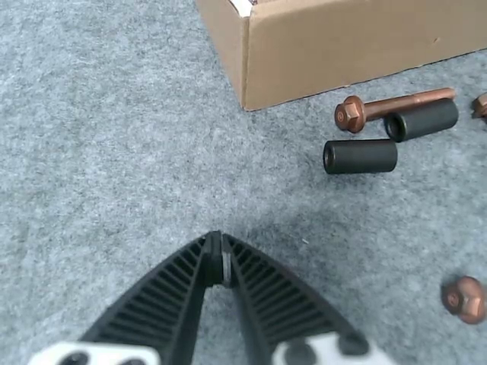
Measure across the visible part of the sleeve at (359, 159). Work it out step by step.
Actual size ≈ 1.7 cm
Edges: (359, 140), (360, 173)
Apparent size = √((360 - 359)² + (173 - 140)²) = 33 px
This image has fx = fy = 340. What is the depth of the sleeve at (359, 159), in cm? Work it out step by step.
Distance = focal length · actual size / apparent size = 340 · 1.7 / 33 = 17.5 cm
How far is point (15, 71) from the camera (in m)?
0.211
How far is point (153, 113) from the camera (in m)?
0.201
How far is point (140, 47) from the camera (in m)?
0.222
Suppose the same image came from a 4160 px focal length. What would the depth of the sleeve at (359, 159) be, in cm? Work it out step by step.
Distance = focal length · actual size / apparent size = 4160 · 1.7 / 33 = 214.3 cm
